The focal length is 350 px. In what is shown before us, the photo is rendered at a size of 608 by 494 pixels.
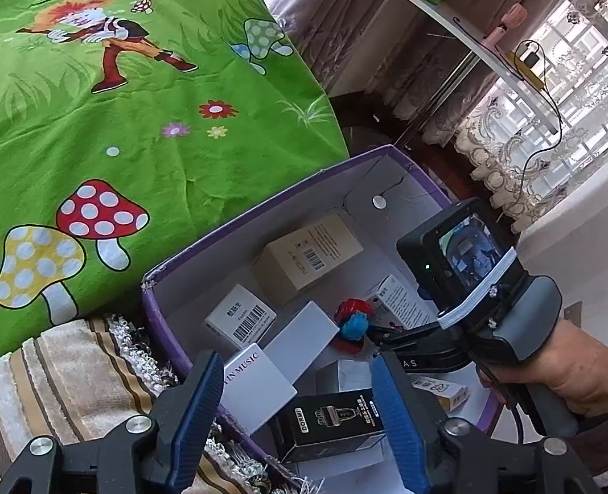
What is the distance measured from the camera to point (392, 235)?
42.9cm

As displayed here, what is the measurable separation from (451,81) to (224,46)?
102.3cm

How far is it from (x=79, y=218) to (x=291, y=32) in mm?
920

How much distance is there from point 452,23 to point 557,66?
793 mm

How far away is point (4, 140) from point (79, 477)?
0.266 metres

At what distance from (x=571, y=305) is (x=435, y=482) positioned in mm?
1429

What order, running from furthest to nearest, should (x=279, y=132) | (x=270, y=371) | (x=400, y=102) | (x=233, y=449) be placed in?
(x=400, y=102) → (x=279, y=132) → (x=270, y=371) → (x=233, y=449)

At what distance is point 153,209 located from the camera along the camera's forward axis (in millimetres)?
221

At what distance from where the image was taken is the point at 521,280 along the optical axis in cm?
22.6

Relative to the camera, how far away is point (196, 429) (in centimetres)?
7.7

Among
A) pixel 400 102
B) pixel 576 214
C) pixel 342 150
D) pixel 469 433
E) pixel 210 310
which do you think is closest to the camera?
pixel 469 433

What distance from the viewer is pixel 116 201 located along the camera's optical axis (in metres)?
0.213

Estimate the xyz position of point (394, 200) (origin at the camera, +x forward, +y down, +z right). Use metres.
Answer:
(0.407, -0.056, 0.108)

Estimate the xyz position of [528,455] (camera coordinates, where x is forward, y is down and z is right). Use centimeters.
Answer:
(6.0, 4.8, 5.4)

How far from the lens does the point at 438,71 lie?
1363mm

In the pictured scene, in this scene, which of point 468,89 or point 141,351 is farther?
point 468,89

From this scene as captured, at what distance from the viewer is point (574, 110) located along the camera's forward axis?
111.5cm

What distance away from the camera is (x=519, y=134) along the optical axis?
1343 millimetres

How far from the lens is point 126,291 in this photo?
19.3cm

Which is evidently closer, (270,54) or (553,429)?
(553,429)

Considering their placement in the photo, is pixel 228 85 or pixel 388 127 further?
pixel 388 127

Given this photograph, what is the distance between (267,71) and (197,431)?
0.363 m

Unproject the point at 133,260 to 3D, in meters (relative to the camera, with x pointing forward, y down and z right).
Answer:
(0.198, 0.007, -0.105)
